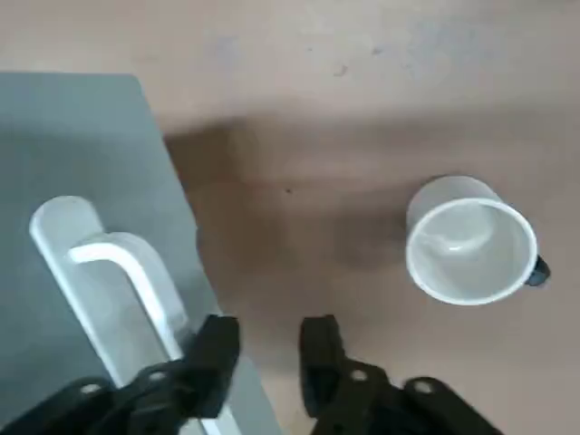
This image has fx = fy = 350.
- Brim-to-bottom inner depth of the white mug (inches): 3.4 in
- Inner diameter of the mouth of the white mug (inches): 3.4 in
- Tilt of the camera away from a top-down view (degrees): 27°
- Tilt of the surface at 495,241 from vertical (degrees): 2°
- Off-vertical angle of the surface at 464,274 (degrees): 1°
